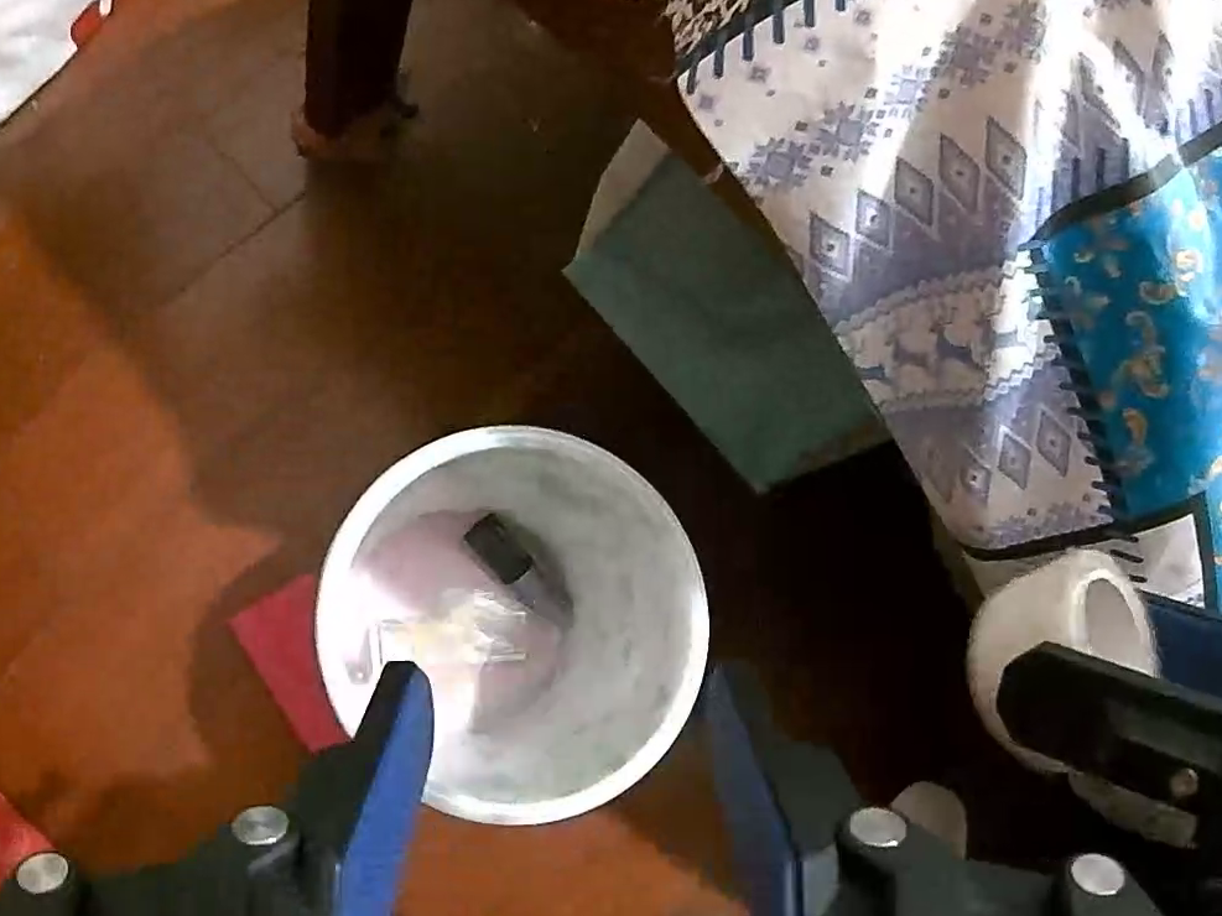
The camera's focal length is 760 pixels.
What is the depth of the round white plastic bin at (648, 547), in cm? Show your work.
Real size ≈ 18.6 cm
Opposite edges: (369, 485), (661, 759)
Size in pixels = √((661 − 369)² + (759 − 485)²) = 400 px
Distance from the camera = focal length × real size ÷ size in pixels = 760 × 18.6 ÷ 400 = 35.3 cm
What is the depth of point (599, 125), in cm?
61.8
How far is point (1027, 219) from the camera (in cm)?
19.8
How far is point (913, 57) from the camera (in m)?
0.18
